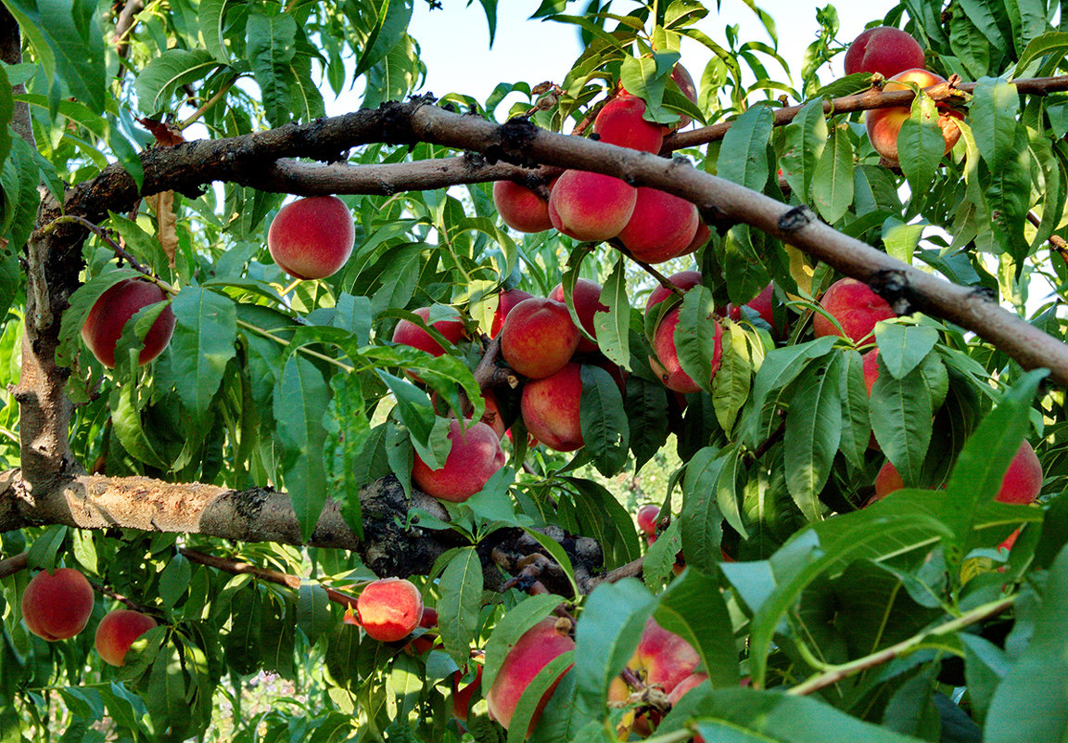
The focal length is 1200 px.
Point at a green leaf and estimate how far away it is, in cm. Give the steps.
Location: (303, 439)
Opposite edges: (297, 355), (308, 537)
Size in pixels = √((308 - 297)² + (537 - 355)²) = 182 px
Actual size ≈ 14.0 cm
Distance = focal length · actual size / size in pixels = 1200 · 14.0 / 182 = 92.3 cm
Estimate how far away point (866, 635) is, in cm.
72.3
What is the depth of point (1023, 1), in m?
1.37
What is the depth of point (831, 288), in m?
1.37
